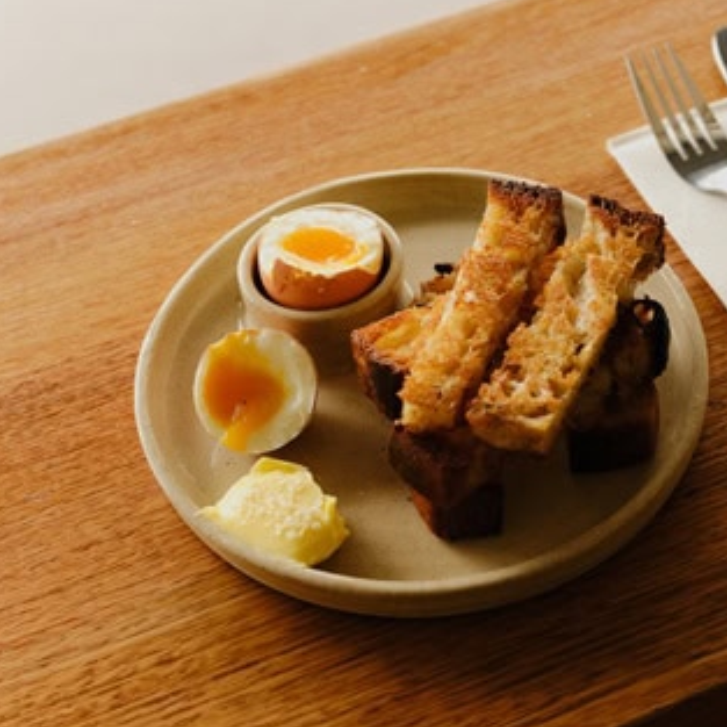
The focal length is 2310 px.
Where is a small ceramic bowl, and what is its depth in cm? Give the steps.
Pixel: (328, 319)
Endpoints: (242, 314), (402, 289)
Size in pixels = √((402 - 242)² + (314 - 289)²) = 162 px
Physical size ≈ 5.7 cm
Depth = focal length × physical size / size in pixels = 2310 × 5.7 / 162 = 81.3 cm
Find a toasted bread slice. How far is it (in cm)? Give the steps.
Pixel: (567, 328)
Endpoints: (498, 447), (637, 212)
Size in pixels = √((637 - 498)² + (447 - 212)²) = 273 px
Physical size ≈ 9.1 cm
Depth = focal length × physical size / size in pixels = 2310 × 9.1 / 273 = 77.0 cm
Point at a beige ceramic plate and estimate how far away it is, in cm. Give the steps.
Pixel: (358, 435)
Endpoints: (140, 370), (665, 495)
Size in pixels = √((665 - 140)² + (495 - 370)²) = 540 px
Physical size ≈ 18.7 cm
Depth = focal length × physical size / size in pixels = 2310 × 18.7 / 540 = 80.0 cm
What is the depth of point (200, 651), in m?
0.778
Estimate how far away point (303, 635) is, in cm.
78.1
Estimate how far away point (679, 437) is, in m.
0.798
